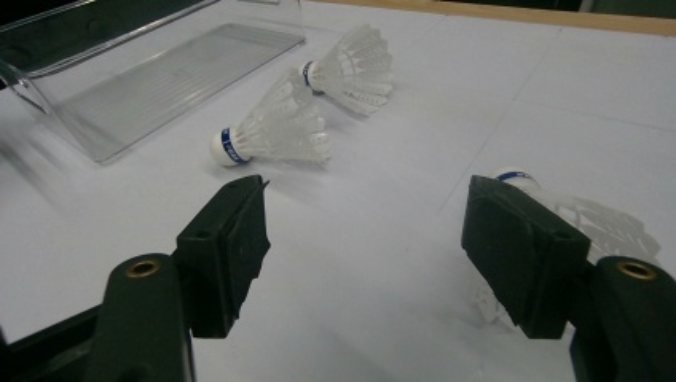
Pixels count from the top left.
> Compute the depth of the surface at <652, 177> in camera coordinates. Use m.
0.193 m
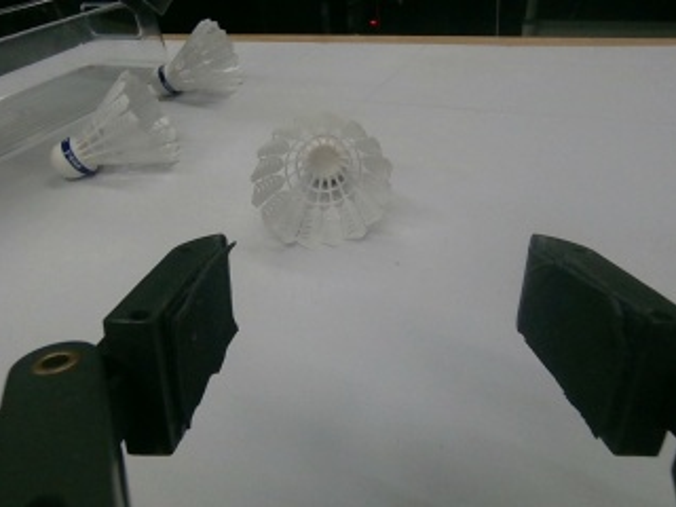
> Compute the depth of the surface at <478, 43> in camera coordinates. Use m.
0.463 m
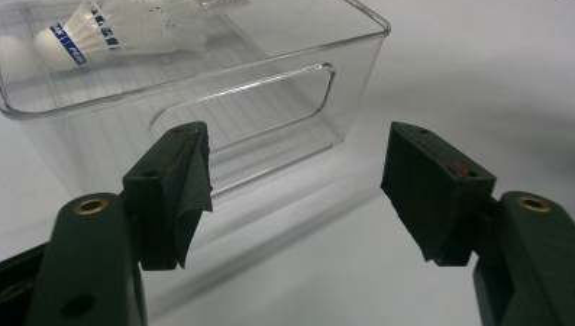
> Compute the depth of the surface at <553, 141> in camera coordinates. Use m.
0.240 m
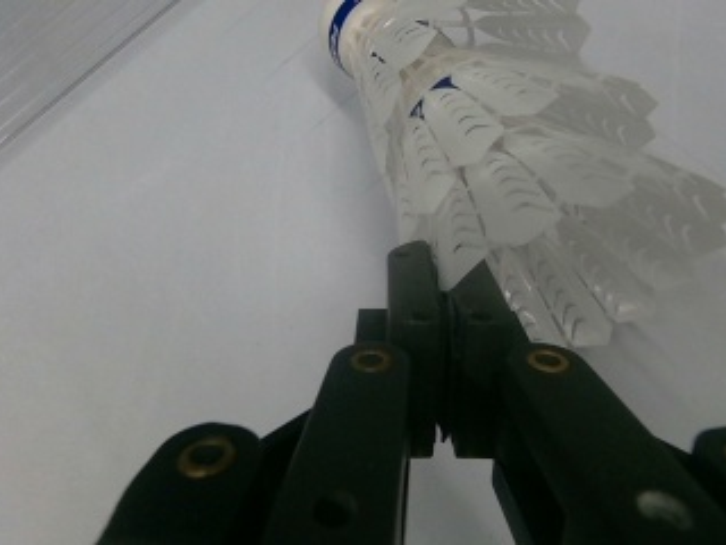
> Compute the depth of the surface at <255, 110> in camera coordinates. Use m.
0.175 m
